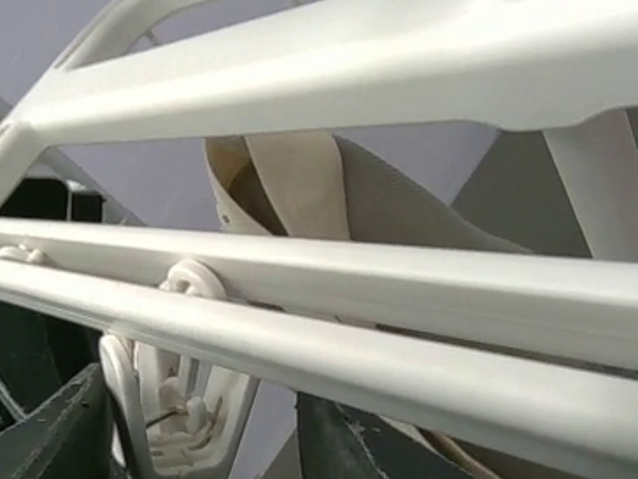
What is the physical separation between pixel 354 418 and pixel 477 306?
28 millimetres

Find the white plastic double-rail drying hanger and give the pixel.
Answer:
[398, 48]

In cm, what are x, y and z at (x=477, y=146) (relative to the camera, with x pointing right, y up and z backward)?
(23.1, 13.5, -106.7)

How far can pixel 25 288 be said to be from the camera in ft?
0.498

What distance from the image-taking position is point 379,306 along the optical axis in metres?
0.106

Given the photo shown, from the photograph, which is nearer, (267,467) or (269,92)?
(269,92)

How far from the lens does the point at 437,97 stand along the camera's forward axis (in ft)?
0.375

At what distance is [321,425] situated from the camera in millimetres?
111

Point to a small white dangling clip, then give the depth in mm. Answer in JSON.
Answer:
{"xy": [176, 464], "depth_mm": 128}

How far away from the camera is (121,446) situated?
12.4 cm

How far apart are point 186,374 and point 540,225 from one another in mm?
753

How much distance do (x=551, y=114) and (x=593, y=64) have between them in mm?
11

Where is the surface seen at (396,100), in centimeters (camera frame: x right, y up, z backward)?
(1.3, 2.3, -11.9)

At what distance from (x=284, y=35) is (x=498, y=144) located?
0.905 meters

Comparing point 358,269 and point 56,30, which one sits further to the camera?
point 56,30

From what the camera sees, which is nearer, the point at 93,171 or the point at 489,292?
the point at 489,292

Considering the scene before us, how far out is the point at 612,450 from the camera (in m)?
0.077

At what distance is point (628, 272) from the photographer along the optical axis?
0.281ft

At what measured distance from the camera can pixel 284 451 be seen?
0.859 meters
